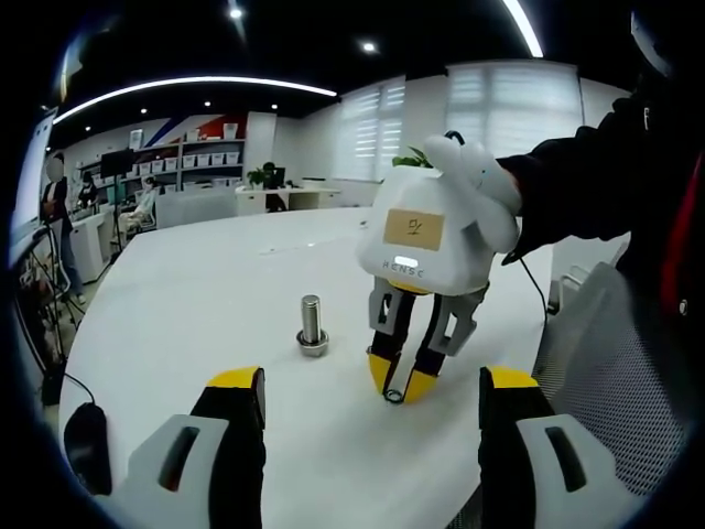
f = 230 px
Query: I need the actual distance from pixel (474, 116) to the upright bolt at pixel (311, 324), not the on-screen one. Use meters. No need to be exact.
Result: 2.90
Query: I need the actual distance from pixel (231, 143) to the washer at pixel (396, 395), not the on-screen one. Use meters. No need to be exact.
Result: 5.17
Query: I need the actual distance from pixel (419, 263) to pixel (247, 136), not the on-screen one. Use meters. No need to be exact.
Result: 5.32
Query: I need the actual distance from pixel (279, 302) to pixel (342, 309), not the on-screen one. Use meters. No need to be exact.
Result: 0.10
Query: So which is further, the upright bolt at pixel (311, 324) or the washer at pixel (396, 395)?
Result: upright bolt
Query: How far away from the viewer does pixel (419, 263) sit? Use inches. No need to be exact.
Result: 4
